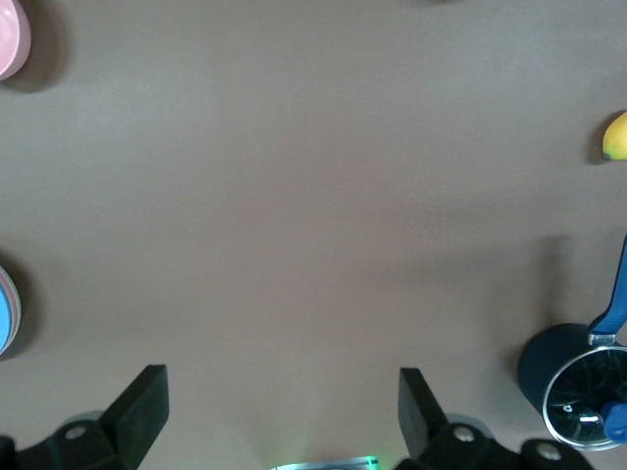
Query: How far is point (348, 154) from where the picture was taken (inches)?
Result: Roughly 21.5 in
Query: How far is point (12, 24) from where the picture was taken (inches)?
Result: Roughly 19.3 in
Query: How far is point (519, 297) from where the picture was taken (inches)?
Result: Roughly 23.8 in
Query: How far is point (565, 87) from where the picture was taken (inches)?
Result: Roughly 21.0 in
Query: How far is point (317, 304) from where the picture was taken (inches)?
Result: Roughly 23.5 in
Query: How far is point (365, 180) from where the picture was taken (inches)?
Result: Roughly 21.8 in
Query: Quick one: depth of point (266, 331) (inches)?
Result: Roughly 23.8 in
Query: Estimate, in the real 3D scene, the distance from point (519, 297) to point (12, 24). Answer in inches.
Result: Roughly 31.3 in
